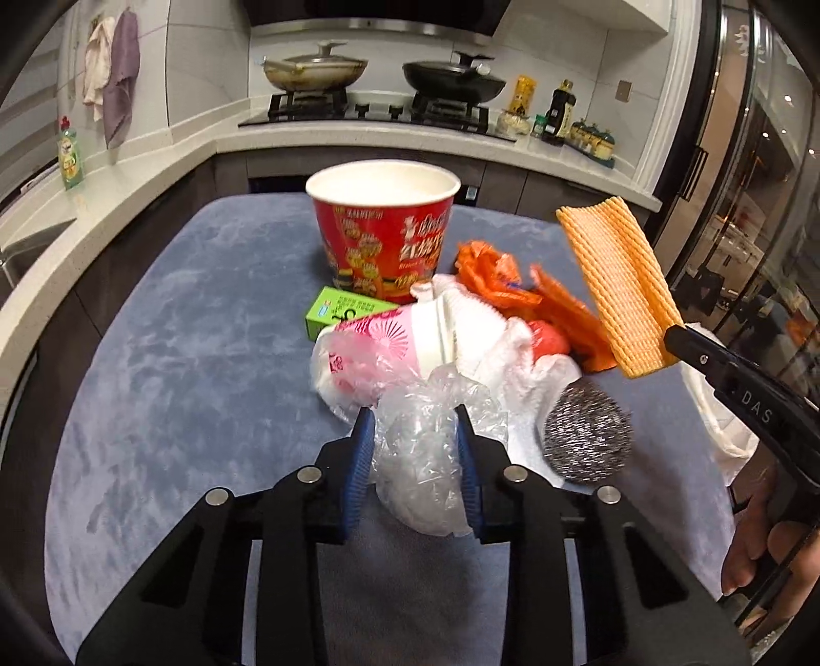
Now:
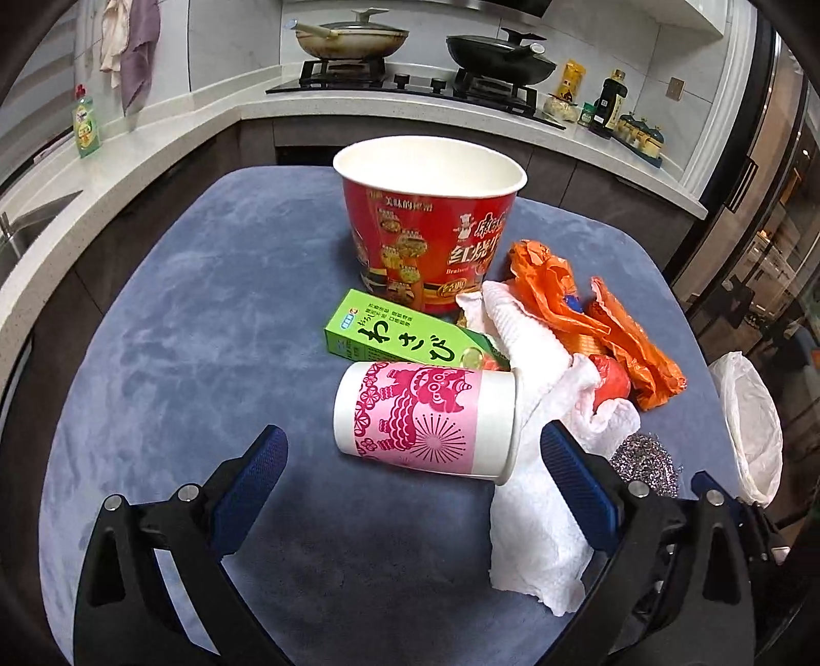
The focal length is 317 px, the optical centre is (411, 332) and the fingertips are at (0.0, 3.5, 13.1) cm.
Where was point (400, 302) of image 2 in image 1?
[364, 295]
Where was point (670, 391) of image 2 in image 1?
[613, 350]
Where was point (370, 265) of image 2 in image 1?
[339, 267]
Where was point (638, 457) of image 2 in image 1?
[582, 403]
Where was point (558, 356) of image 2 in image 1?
[497, 324]
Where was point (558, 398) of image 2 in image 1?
[497, 354]
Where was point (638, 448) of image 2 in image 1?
[581, 396]
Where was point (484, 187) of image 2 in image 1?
[423, 196]
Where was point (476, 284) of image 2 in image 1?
[426, 277]
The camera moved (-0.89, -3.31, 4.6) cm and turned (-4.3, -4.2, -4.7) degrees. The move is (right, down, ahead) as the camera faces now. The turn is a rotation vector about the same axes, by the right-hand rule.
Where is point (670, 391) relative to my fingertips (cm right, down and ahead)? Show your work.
In image 1: (613, 350)
Lens distortion: too large to triangulate
Depth by eye ≈ 19.0 cm
Right of the camera ≈ 21.2 cm
Down from the camera ≈ 4.8 cm
From the fingertips = (right, down, depth) − fingertips = (21.2, 4.8, 19.0) − (0.0, 3.5, 13.1) = (21.2, 1.3, 5.9) cm
Would the fingertips close on that exact spot? no
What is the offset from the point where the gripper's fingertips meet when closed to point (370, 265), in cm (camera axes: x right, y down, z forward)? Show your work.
In image 1: (339, 267)
Lens distortion: small
Corrected for the turn = (339, 267) rotated by (4.3, 4.2, 4.7) degrees = (368, 238)
Disparity in y = 238 − 265 = -27 px
Pixels from centre = 238 − 332 = -94 px
Depth = (focal length × move down − pixels from centre × move ahead) ÷ disparity = (317 × (-3.31) − (-94) × 4.6) ÷ (-27) = (-1049.27 − (-432.4)) ÷ (-27) = -616.87 ÷ (-27) = 22.8 cm
Right of the camera = (x − centre x) × depth ÷ focal length = (370 − 411) × 22.8 ÷ 317 = -2.9 cm
Down from the camera = (y − centre y) × depth ÷ focal length = (265 − 332) × 22.8 ÷ 317 = -4.8 cm
From the fingertips = (right, down, depth) − fingertips = (-2.9, -4.8, 22.8) − (0.0, 3.5, 13.1) = (-2.9, -8.3, 9.7) cm
Would the fingertips close on that exact spot? no
